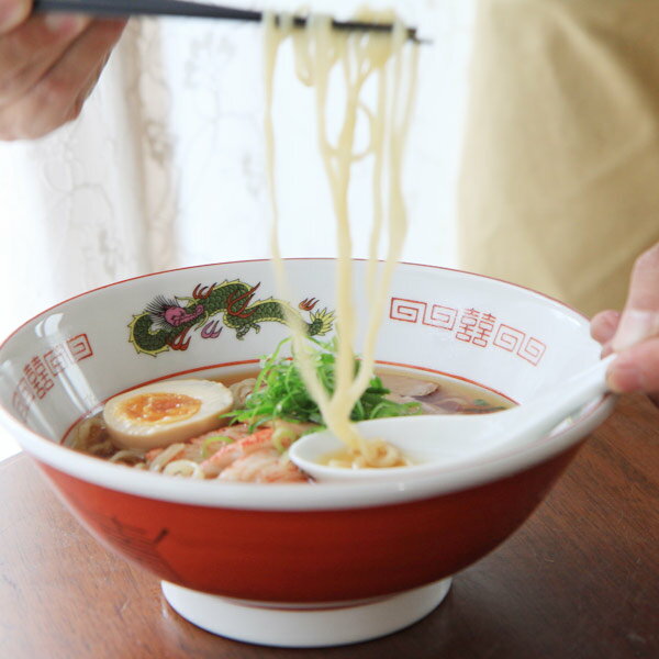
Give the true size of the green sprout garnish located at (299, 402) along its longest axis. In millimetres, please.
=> 74 mm
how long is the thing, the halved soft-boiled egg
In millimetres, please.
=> 51 mm
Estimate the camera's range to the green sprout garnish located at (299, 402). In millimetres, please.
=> 488 mm
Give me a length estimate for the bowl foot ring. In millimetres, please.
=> 84 mm
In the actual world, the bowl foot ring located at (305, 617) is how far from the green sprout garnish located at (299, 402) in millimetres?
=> 103 mm
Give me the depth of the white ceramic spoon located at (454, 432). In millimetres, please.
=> 454 mm
